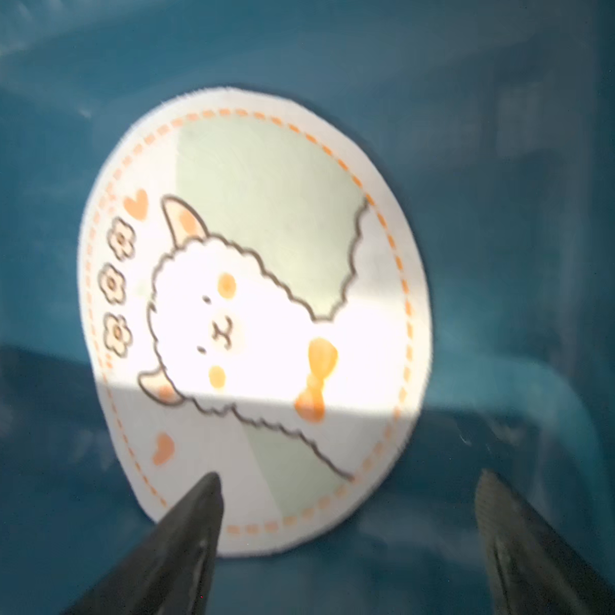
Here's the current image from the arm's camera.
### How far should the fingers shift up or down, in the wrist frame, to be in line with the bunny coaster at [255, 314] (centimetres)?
1.9 cm up

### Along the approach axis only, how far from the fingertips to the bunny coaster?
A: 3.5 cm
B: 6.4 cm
B

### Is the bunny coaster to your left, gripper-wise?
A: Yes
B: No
A

